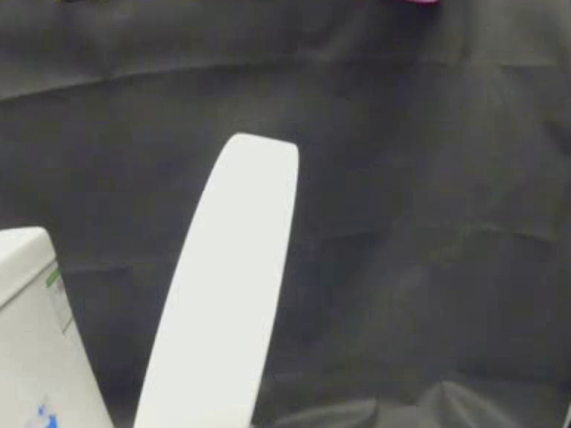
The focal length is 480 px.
**Question:** Need the closer of the spot at x=316, y=331 and the spot at x=568, y=192 to the camera.
**Answer:** The spot at x=568, y=192

**Question:** Give me the depth of the spot at x=495, y=198. Report lengths in centimetres.
**Answer:** 95.7 cm

**Question:** The spot at x=551, y=368 and the spot at x=520, y=108: distance? Report lengths in centimetres.
**Answer:** 69.5 cm

**Question:** Need depth of the spot at x=303, y=167 from the camera. Report lengths in centimetres.
**Answer:** 91.5 cm

**Question:** The spot at x=303, y=167 is how far from the spot at x=316, y=331? Report lengths in centimetres.
**Answer:** 42.3 cm

**Question:** Could you estimate how far the spot at x=551, y=368 is from the camera? Report lengths in centimetres.
**Answer:** 97.3 cm

**Question:** distance from camera to the spot at x=45, y=202? Report lengths in centimetres.
**Answer:** 84.9 cm

**Question:** camera to the spot at x=520, y=108 distance pls
Report lengths in centimetres.
**Answer:** 86.8 cm

